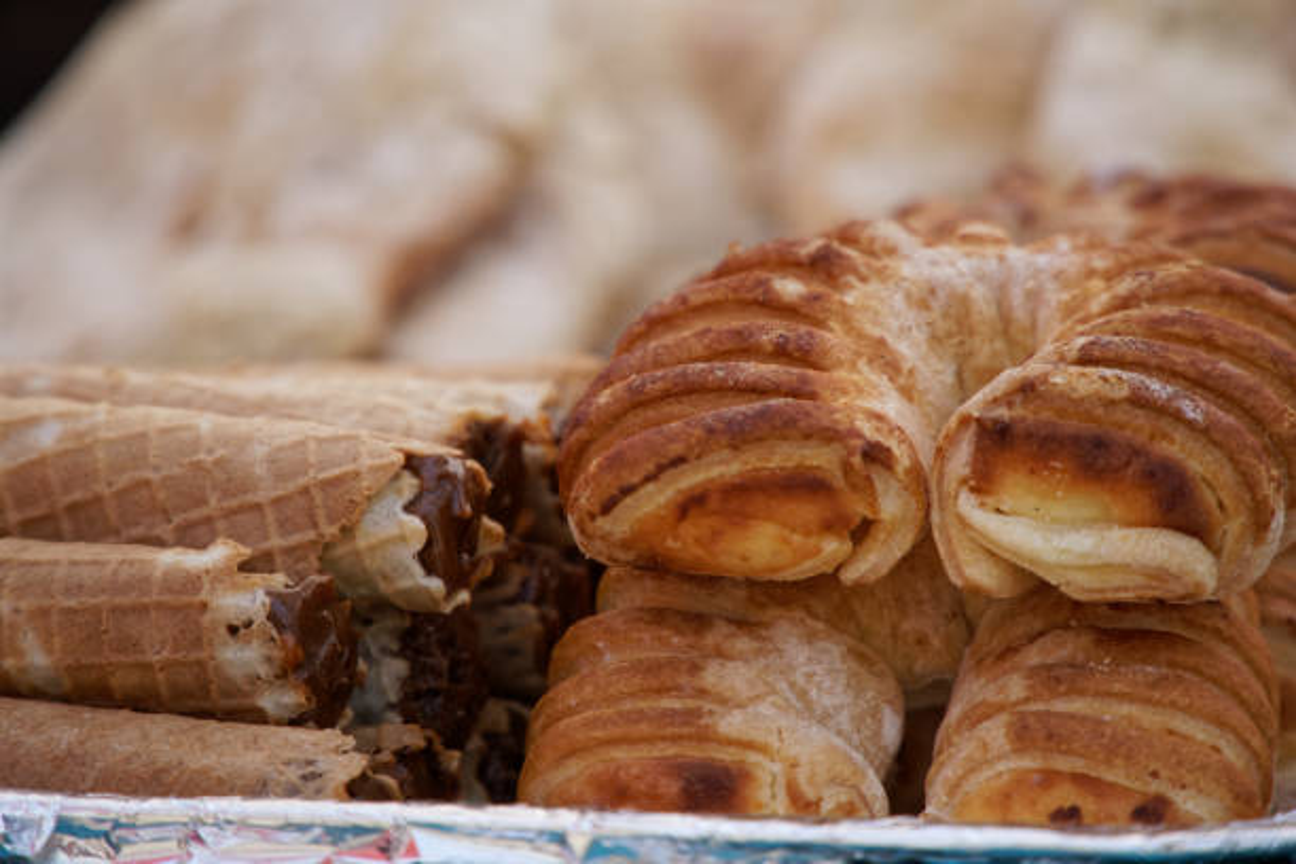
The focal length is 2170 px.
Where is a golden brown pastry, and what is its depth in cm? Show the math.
Location: (877, 382)
Edges: (572, 420), (1290, 414)
Size in pixels = √((1290 − 572)² + (420 − 414)²) = 718 px
Actual size ≈ 10.5 cm
Distance from the camera = focal length × actual size ÷ size in pixels = 2170 × 10.5 ÷ 718 = 31.7 cm
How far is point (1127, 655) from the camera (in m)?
0.314
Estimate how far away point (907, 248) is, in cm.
35.4
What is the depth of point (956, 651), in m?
0.339
